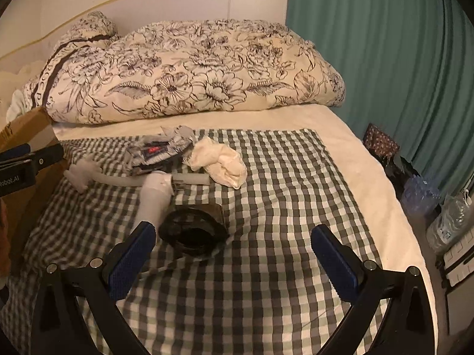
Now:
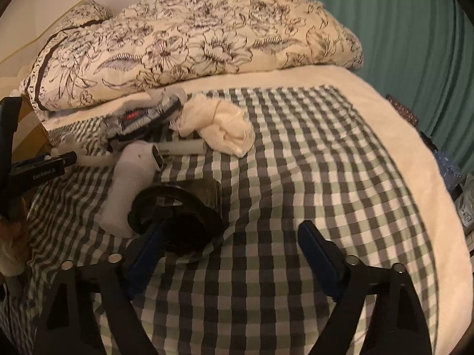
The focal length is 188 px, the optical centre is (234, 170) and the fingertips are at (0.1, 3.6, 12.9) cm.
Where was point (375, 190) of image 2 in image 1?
[333, 215]
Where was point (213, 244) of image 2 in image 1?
[219, 248]
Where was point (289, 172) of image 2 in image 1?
[270, 201]
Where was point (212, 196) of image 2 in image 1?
[219, 216]
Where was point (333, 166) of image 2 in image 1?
[302, 198]
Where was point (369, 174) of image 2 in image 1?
[329, 203]
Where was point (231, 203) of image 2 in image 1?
[229, 221]
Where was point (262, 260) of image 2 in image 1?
[251, 258]
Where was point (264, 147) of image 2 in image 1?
[253, 182]
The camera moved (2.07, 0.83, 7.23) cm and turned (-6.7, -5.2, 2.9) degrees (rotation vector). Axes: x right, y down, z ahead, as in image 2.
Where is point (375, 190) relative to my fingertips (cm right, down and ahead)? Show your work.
In image 1: (333, 215)
Lens distortion: too large to triangulate
Depth by eye: about 13.7 cm
Right of the camera: about 13.1 cm
Down from the camera: about 1.9 cm
From the fingertips = (right, down, depth) - fingertips = (13.1, 1.9, 13.7) - (0.1, 3.6, 12.9) = (13.0, -1.7, 0.8) cm
Between the fingers? no
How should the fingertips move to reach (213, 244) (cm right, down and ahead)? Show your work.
In image 1: (219, 248)
Lens distortion: small
With the camera's turn undone = (219, 248) rotated by (6.7, 5.2, -2.9) degrees = (240, 223)
Shift in x = 240 - 213 = 27 px
Pixels from centre = 240 - 234 = 6 px
Depth = (focal length * move right - pixels from centre * move ahead) / shift = (188 * 2.07 - 6 * 7.23) / 27 = (389.16 - 43.38) / 27 = 345.78 / 27 = 12.8 cm
Right of the camera: about -1.5 cm
Down from the camera: about 5.4 cm
From the fingertips = (right, down, depth) - fingertips = (-1.5, 5.4, 12.8) - (0.1, 3.6, 12.9) = (-1.6, 1.8, -0.1) cm
Between the fingers? maybe
